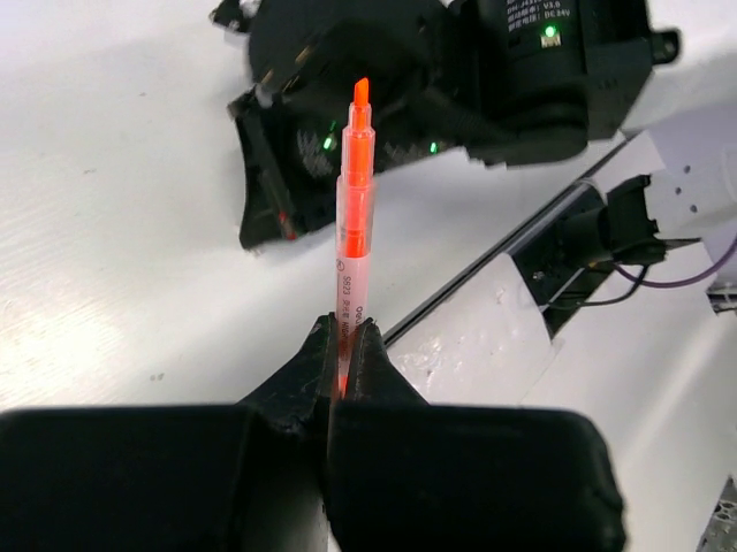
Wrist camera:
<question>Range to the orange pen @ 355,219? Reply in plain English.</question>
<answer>The orange pen @ 355,219 sits about 12.1 cm away.</answer>
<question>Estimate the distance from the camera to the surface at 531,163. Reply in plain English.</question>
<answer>The depth is 21.9 cm.</answer>
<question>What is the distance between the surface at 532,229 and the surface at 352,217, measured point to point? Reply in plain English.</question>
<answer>My estimate is 47.4 cm.</answer>
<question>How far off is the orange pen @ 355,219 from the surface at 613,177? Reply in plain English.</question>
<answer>Around 64.1 cm, point to point.</answer>
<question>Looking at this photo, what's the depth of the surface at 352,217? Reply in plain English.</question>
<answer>Close to 12.1 cm.</answer>
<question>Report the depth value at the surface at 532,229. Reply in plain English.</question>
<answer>I'd estimate 54.7 cm.</answer>
